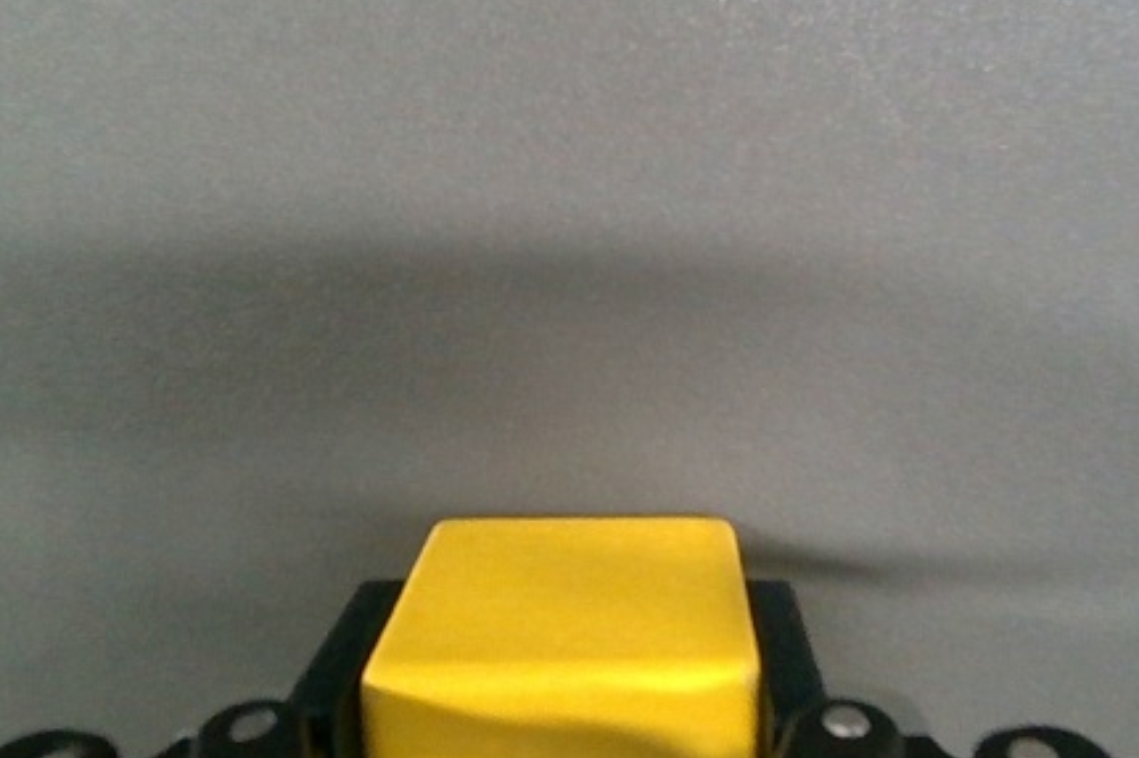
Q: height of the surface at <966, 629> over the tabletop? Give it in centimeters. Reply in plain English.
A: Its height is 0.0 cm.
